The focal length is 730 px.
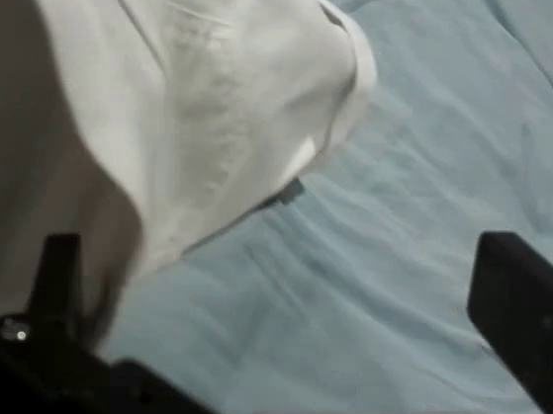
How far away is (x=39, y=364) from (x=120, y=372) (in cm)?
1.5

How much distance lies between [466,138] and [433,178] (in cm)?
8.4

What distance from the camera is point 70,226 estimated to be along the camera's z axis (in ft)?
0.516

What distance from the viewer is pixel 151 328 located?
0.324 meters

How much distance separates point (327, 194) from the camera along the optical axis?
1.583 feet

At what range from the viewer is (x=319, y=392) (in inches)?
15.10

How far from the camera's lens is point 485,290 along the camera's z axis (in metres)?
0.168

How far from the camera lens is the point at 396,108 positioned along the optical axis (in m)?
0.587

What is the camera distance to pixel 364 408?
39.8cm

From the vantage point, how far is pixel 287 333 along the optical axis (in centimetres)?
39.2

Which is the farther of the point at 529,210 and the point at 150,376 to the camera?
the point at 529,210

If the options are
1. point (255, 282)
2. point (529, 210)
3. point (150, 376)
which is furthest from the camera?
point (529, 210)

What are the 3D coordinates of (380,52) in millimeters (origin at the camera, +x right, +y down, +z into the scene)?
(83, -127, 620)

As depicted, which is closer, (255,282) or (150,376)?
(150,376)

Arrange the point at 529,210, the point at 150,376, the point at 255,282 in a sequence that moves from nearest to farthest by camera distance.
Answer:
the point at 150,376
the point at 255,282
the point at 529,210

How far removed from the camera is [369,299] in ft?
1.500

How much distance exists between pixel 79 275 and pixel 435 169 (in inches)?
18.56

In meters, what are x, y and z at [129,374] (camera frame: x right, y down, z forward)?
(-0.020, 0.023, 0.096)

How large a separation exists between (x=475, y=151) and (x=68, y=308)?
556 mm

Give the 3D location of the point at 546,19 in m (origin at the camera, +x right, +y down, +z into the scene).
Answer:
(0.321, -0.229, 0.950)

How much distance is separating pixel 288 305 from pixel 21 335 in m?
0.302

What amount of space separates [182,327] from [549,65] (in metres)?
0.656
